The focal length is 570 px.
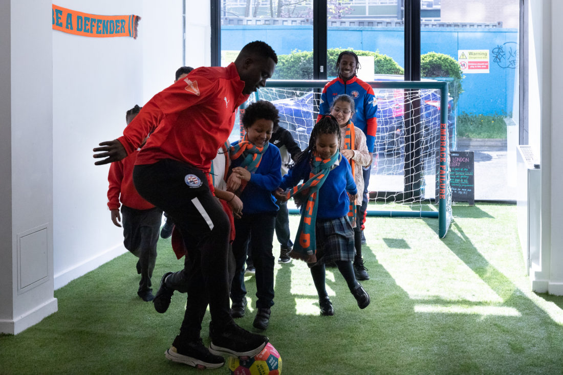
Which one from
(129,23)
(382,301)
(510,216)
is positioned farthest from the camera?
(510,216)

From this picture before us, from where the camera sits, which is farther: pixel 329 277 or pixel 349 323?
pixel 329 277

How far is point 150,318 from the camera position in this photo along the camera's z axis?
3039mm

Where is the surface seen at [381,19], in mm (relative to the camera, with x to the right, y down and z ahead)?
(1176, -1983, 6742)

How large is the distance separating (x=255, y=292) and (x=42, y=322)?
1.21 m

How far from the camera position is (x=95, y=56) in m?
4.13

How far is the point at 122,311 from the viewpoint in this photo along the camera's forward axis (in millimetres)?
3176

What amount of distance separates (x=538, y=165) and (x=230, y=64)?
214 cm

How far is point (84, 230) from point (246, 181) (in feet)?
5.66

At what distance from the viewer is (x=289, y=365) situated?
2426 millimetres

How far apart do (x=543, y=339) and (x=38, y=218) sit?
259 cm

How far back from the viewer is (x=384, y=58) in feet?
22.2

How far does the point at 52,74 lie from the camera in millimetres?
3186

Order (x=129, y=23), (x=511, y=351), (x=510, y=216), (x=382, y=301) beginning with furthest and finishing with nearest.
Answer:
(x=510, y=216), (x=129, y=23), (x=382, y=301), (x=511, y=351)

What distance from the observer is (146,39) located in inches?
198

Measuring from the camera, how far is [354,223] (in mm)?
3336

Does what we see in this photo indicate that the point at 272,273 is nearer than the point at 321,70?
Yes

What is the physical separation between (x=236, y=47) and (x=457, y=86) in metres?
2.71

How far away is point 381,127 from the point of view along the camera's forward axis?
6438 millimetres

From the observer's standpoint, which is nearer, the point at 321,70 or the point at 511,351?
the point at 511,351

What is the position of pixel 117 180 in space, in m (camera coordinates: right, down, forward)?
(-0.98, -0.04, 3.41)

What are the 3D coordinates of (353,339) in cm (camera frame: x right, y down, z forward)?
(35, 73, 272)

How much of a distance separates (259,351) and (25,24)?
77.6 inches
